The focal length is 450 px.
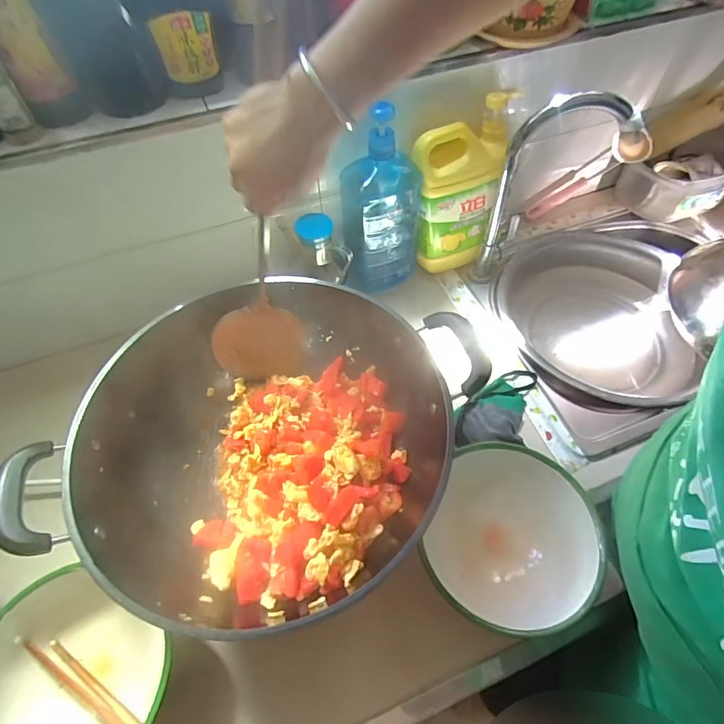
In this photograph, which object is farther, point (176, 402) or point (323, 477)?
point (176, 402)

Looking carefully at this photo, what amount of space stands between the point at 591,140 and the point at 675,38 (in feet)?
0.54

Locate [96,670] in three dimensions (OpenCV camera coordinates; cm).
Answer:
(-26.8, 31.1, 47.0)

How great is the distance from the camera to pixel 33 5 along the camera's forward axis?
415mm

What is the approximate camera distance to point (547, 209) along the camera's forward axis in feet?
2.73

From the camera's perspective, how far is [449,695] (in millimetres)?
466

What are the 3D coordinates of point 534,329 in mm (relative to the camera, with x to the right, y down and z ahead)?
(315, -60, 827)

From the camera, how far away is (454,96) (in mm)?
612

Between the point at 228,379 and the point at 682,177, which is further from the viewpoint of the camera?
the point at 682,177

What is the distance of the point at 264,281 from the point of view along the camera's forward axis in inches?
20.47

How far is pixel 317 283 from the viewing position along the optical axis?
1.707ft

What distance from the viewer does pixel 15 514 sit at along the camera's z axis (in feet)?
1.23

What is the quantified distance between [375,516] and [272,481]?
0.353 feet

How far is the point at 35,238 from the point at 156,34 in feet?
0.93

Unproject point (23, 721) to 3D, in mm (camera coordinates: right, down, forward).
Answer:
(-301, 319, 415)

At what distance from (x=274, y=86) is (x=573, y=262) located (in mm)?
652

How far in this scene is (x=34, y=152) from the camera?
1.615ft

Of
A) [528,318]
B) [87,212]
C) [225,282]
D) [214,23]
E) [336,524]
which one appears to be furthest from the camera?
[528,318]

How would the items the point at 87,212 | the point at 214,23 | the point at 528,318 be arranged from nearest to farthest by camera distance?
the point at 214,23 < the point at 87,212 < the point at 528,318

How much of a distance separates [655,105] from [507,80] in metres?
0.34

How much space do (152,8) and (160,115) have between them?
0.10 meters

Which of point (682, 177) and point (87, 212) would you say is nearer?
point (87, 212)

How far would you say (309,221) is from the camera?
2.024 ft
